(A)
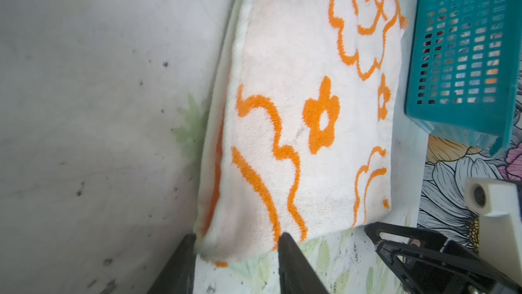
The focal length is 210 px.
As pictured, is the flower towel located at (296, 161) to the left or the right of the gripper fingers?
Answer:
Right
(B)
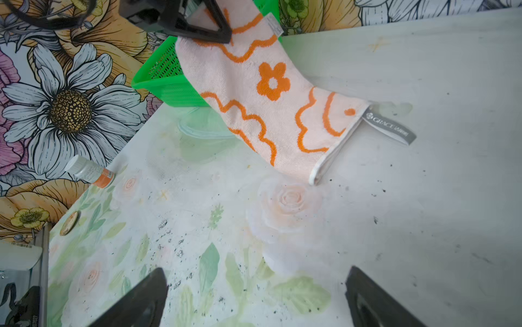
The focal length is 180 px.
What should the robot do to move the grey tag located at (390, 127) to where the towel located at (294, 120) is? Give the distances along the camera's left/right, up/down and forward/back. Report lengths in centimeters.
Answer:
10.3cm left, 1.7cm up, 3.8cm forward
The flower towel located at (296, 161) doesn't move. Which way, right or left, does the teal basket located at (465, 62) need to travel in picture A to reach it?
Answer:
Left
